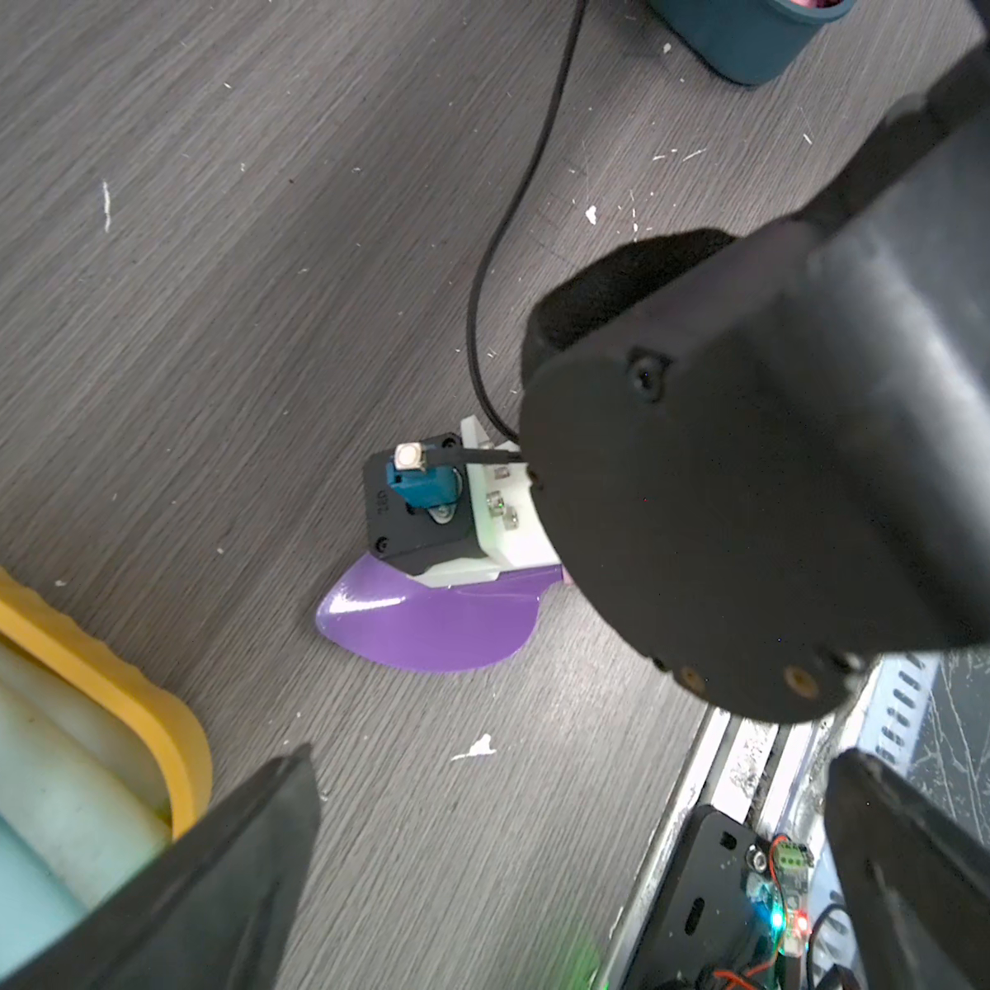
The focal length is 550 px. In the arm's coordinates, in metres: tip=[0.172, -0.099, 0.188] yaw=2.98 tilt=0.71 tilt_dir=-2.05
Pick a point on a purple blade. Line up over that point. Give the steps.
Purple blade: pixel (433, 624)
Where the gripper would land: (466, 670)
Offset right in the image: about -0.015 m
Offset up in the image: about 0.020 m
Image right, in the arm's axes = (cos(yaw), sin(yaw)) = (cos(2.98), sin(2.98)) = (-0.987, 0.161)
Image up, in the arm's axes = (-sin(yaw), cos(yaw)) = (-0.161, -0.987)
Move = offset right * image right + offset up * image up = -0.015 * (-0.987, 0.161) + 0.020 * (-0.161, -0.987) = (0.012, -0.022) m
New position = tip + move = (0.172, -0.099) + (0.012, -0.022) = (0.184, -0.121) m
Distance to move = sqrt(0.012^2 + (-0.022)^2) = 0.025 m
Lined up before the move (within 0.02 m)? 0.025 >= 0.02, so no
